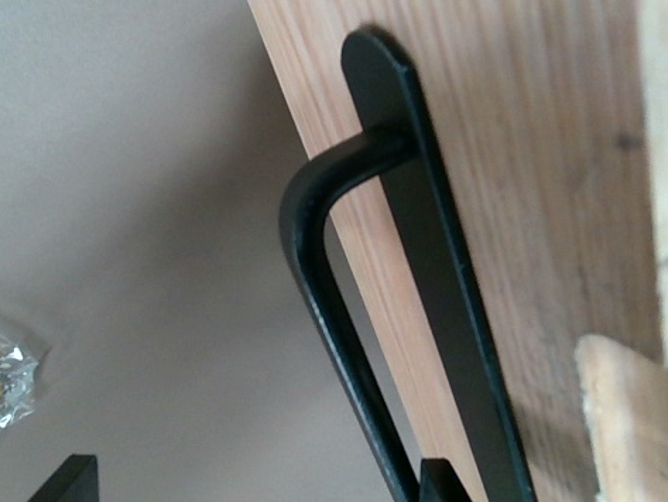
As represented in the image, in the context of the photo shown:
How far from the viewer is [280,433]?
1.380ft

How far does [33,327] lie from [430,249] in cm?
28.6

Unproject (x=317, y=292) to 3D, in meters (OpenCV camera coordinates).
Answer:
(-0.004, 0.009, 0.124)

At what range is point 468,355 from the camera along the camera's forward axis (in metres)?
0.144

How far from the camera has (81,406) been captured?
13.79 inches

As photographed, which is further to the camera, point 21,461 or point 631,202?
point 21,461

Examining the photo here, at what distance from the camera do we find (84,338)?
34.0 cm

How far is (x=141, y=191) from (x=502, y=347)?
0.259 metres

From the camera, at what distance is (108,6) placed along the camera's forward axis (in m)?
0.294

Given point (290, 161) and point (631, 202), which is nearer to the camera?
point (631, 202)

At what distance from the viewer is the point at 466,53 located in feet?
0.321

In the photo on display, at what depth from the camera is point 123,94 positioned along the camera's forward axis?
310 millimetres

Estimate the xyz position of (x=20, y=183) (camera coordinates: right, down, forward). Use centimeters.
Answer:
(-17.9, -3.9, 30.1)

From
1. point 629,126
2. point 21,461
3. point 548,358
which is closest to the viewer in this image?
point 629,126

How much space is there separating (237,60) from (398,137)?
0.239 meters

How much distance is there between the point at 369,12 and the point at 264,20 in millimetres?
62

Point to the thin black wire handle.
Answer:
(335, 299)

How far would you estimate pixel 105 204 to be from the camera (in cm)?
32.3
